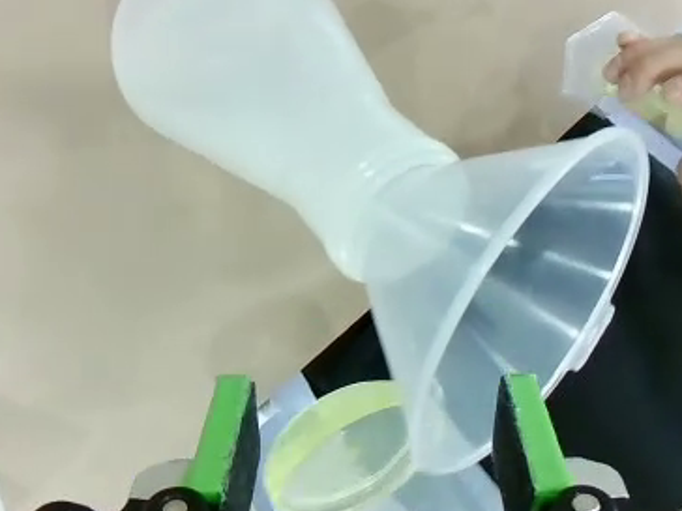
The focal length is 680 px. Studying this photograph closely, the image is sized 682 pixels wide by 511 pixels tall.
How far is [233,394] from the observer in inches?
5.29

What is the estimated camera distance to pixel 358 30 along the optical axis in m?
0.342

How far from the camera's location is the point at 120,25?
265mm

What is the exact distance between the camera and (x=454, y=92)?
0.400 m

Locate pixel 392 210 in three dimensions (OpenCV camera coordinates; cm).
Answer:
(1.4, -1.2, 17.8)

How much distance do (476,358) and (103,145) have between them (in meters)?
0.203

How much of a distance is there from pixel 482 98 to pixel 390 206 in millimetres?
263

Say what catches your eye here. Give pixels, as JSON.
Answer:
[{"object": "solutions", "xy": [332, 463]}]

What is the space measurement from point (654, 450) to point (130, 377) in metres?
0.340

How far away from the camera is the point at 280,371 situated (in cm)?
48.1

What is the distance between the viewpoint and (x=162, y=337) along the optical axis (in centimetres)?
40.5

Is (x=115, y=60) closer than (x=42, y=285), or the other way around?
(x=115, y=60)

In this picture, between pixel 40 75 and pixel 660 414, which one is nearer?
pixel 40 75

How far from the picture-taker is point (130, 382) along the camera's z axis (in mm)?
414

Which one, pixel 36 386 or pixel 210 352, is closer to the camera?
pixel 36 386

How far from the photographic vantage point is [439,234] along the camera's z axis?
165 millimetres

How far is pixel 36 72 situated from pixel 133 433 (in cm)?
26.8

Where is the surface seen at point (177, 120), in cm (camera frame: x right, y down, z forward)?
(-6.7, -5.5, 26.7)
